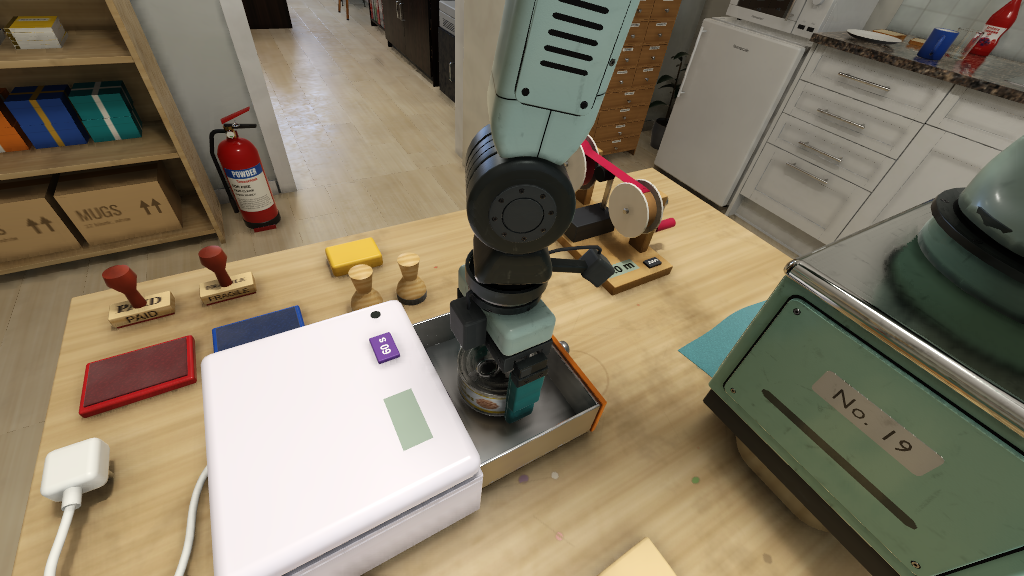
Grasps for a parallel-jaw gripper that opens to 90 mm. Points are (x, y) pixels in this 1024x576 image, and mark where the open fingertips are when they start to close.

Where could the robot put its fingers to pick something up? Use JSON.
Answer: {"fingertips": [[197, 275], [242, 267]]}

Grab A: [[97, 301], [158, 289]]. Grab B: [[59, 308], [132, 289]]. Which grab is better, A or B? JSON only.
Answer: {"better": "A", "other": "finger_hits_object"}

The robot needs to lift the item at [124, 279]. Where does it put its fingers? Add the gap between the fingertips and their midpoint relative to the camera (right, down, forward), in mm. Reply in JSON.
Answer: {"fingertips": [[100, 308], [155, 274]], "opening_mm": 64, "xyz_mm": [-440, 3, 482]}

